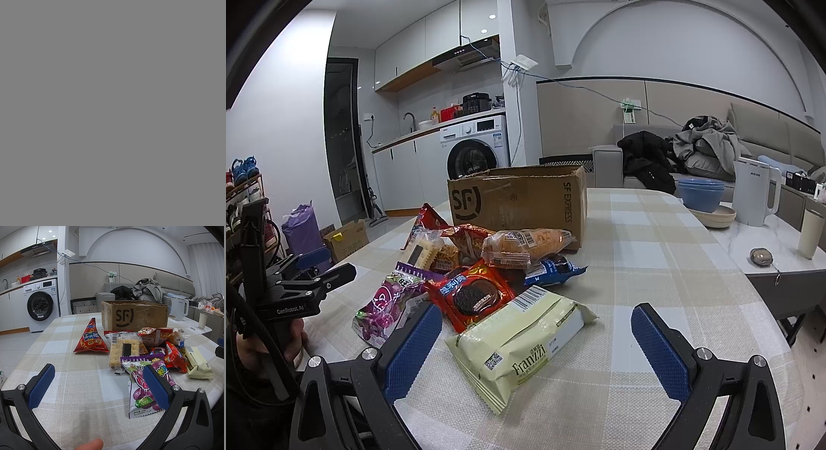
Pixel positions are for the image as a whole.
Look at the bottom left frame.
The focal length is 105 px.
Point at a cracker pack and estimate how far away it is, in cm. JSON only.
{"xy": [124, 350], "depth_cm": 23.0}
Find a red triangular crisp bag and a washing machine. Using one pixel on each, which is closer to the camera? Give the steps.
Red triangular crisp bag: pixel (91, 339), depth: about 29.7 cm
Washing machine: pixel (41, 306), depth: about 180.6 cm
Compare the depths: 29.7 < 180.6
Closer to the camera: red triangular crisp bag
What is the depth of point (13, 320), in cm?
189.8
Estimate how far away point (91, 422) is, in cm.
11.7
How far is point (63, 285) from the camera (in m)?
1.71
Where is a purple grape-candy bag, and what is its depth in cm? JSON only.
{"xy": [145, 391], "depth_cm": 14.2}
